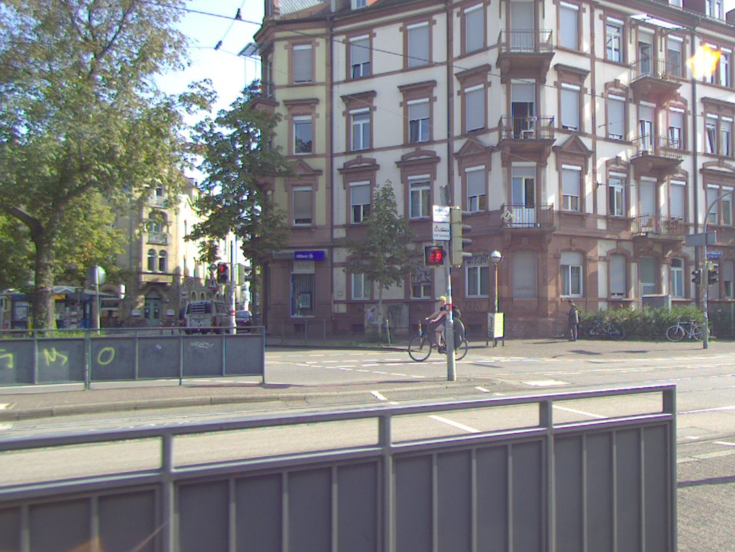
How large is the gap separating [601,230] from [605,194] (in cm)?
358

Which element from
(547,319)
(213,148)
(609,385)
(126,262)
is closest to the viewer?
(609,385)

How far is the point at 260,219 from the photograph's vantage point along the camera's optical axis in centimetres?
2884

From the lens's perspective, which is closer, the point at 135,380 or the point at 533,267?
the point at 135,380

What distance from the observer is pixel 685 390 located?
9543mm

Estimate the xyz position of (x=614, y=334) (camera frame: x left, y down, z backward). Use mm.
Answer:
(-10422, 2376, -24509)

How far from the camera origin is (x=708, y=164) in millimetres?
29772

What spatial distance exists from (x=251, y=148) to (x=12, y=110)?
1410 cm

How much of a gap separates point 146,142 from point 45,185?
284 cm

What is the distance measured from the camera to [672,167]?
2933cm

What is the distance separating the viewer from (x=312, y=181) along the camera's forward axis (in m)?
32.2

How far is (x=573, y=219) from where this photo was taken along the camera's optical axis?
2676 cm

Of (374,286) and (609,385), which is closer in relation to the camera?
(609,385)

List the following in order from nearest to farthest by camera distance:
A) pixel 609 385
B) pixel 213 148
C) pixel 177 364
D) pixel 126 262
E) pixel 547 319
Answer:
pixel 609 385
pixel 177 364
pixel 547 319
pixel 213 148
pixel 126 262

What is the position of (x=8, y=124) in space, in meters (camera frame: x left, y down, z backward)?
(9.51, -3.88, -17.70)

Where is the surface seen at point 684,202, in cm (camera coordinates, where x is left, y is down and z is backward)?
(-1635, -367, -2961)

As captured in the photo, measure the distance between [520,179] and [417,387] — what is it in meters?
18.5

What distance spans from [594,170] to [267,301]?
18.3 meters

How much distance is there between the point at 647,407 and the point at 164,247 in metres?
62.8

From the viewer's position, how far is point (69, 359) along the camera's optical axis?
10621 millimetres

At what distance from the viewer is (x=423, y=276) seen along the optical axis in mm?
29312

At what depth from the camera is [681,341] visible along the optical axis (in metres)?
21.6

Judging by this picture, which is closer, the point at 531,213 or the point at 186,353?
the point at 186,353
